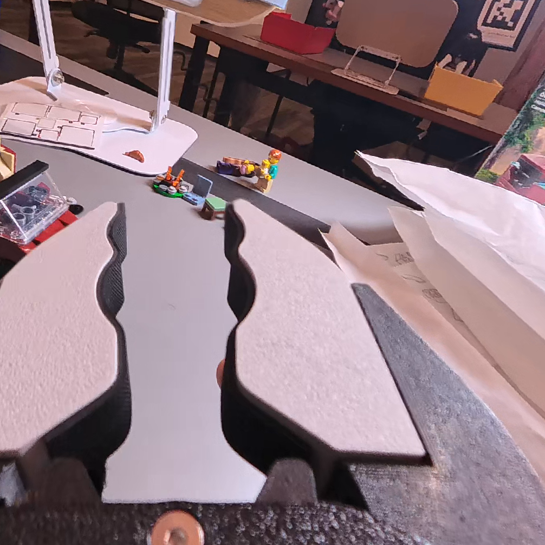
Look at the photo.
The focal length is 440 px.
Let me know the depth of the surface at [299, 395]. ~7.5 cm
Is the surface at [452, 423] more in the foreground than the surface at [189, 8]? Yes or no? yes
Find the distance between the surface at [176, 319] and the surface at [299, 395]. ~19.1 cm
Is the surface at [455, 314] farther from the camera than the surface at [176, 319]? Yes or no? yes
